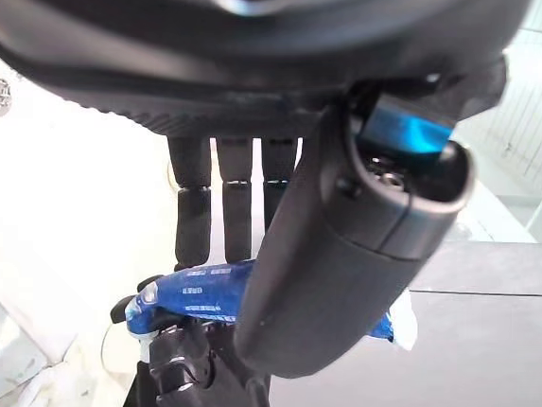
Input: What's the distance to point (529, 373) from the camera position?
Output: 586 mm
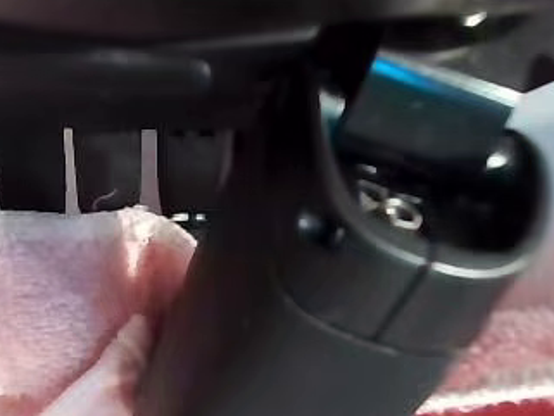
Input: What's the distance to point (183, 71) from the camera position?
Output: 54 mm
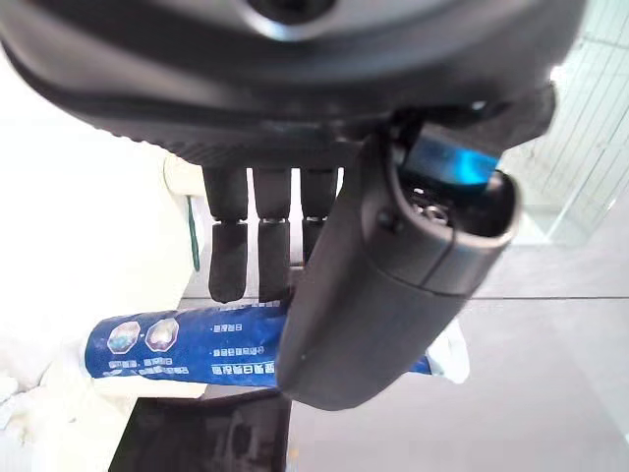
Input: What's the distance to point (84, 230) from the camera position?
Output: 414 mm
